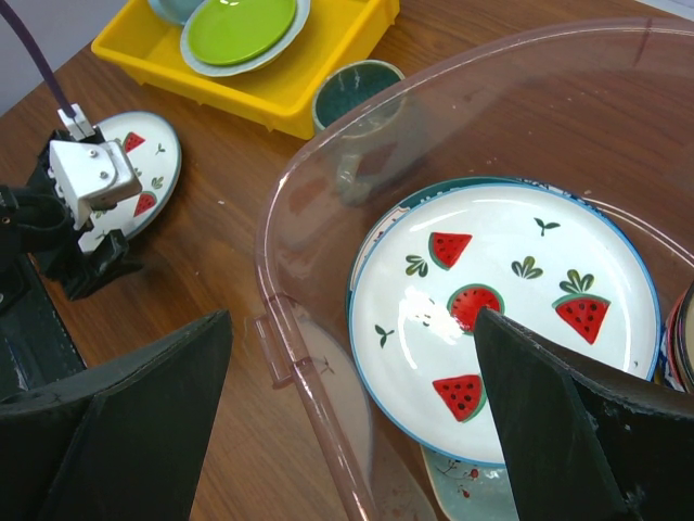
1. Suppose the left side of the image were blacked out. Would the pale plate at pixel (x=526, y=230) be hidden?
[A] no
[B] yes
A
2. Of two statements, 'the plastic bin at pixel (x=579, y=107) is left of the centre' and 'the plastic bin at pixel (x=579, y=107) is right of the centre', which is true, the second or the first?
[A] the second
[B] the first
A
